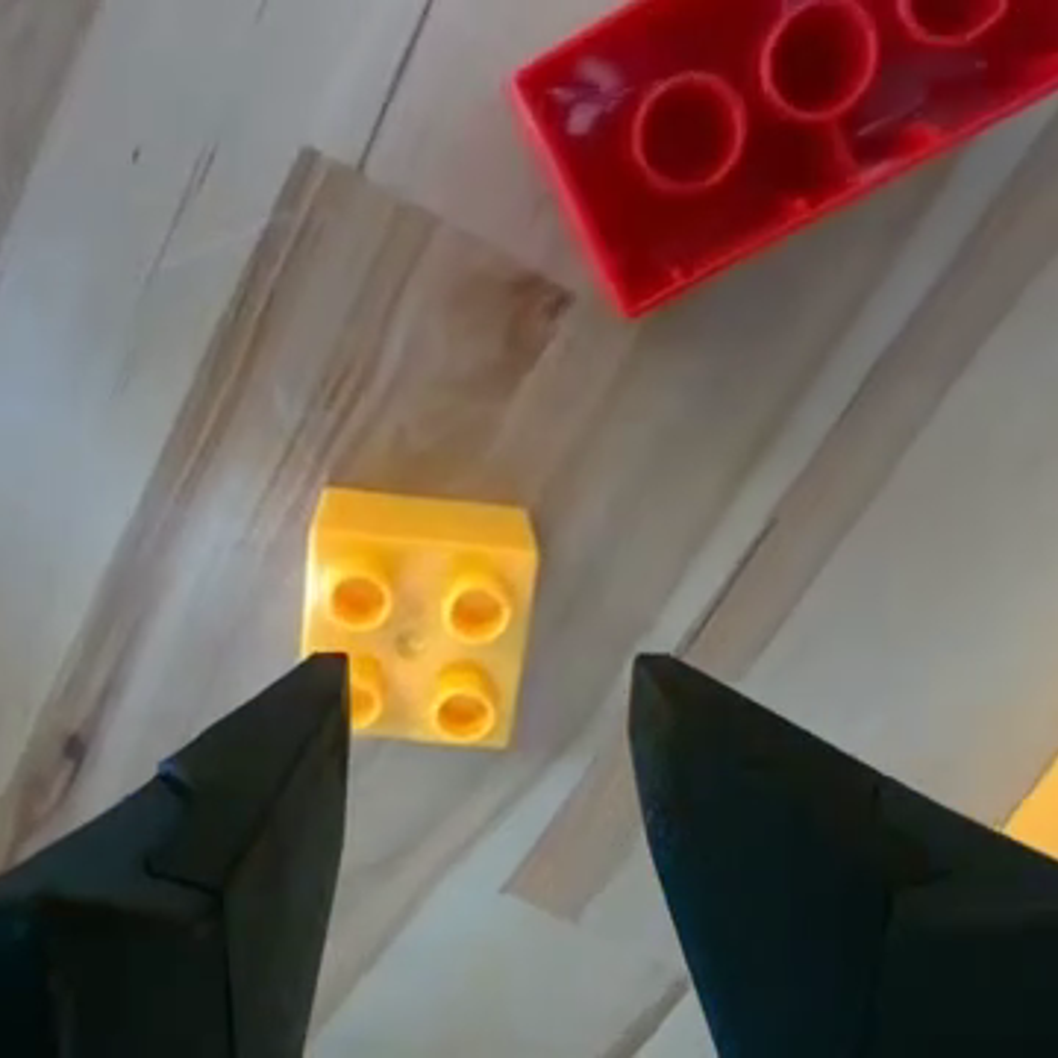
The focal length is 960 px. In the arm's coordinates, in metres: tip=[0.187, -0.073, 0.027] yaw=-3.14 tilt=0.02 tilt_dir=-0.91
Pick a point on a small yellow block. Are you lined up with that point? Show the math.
Small yellow block: pixel (418, 615)
Spot straight below the gripper: (493, 615)
Offset right in the image ≈ -0.010 m
Offset up in the image ≈ -0.001 m
Image right, in the arm's axes = (cos(yaw), sin(yaw)) = (cos(-3.14), sin(-3.14)) = (-1.000, -0.002)
Image up, in the arm's axes = (-sin(yaw), cos(yaw)) = (0.002, -1.000)
Move = offset right · image right + offset up · image up = -0.010 · (-1.000, -0.002) + (-0.001) · (0.002, -1.000) = (0.010, 0.001) m
New position = tip + move = (0.187, -0.073) + (0.010, 0.001) = (0.197, -0.072) m
Distance to move = √(0.010² + 0.001²) = 0.010 m
Lined up (within 0.02 m)? 0.010 < 0.02, so yes
